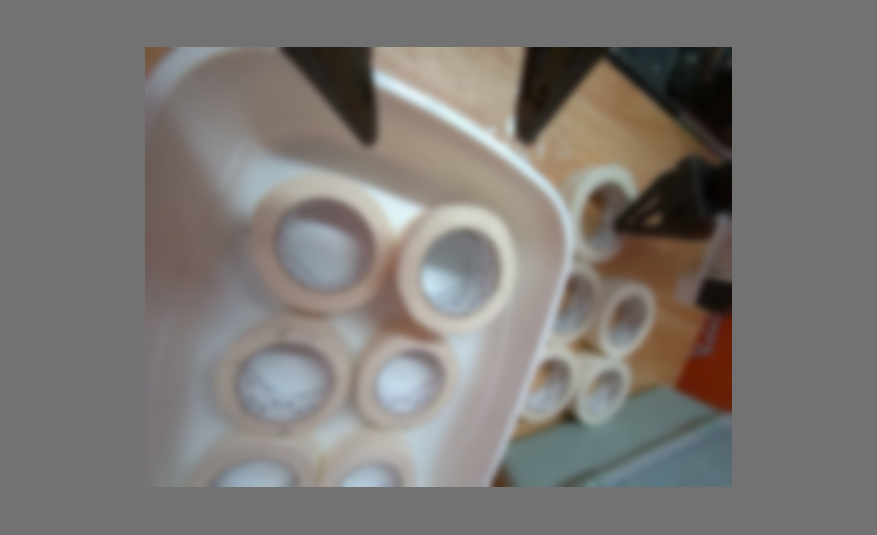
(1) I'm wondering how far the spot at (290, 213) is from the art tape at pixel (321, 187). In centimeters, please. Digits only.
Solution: 2.9
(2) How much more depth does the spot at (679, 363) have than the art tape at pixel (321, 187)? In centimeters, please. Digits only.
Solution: 25.9
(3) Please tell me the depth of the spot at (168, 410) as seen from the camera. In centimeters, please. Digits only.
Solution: 19.4
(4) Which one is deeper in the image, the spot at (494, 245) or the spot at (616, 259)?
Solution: spot at (616, 259)
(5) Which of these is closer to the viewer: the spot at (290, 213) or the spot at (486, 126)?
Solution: spot at (290, 213)
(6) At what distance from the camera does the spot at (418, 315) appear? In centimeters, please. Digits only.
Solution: 19.0
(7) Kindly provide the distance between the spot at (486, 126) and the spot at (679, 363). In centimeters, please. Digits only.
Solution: 52.6
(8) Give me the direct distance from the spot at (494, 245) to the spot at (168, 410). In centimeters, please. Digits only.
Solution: 27.7
